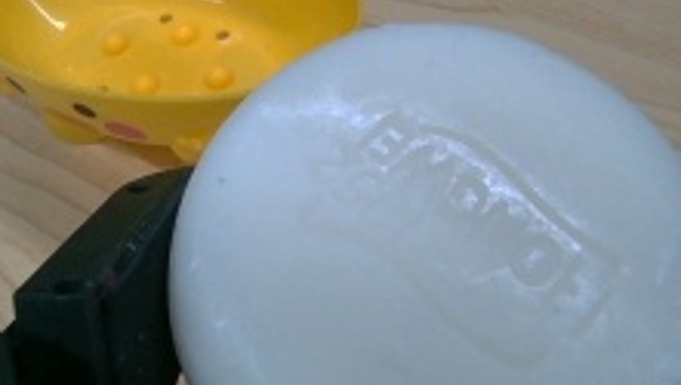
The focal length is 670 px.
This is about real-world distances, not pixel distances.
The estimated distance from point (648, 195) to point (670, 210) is 0.3 cm.
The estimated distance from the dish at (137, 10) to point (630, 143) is 17.2 cm.
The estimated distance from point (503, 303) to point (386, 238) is 1.4 cm.
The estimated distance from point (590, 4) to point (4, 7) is 18.8 cm.
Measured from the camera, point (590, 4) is 22.8 cm away.
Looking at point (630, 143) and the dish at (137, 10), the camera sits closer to point (630, 143).
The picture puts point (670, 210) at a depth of 7.3 cm.
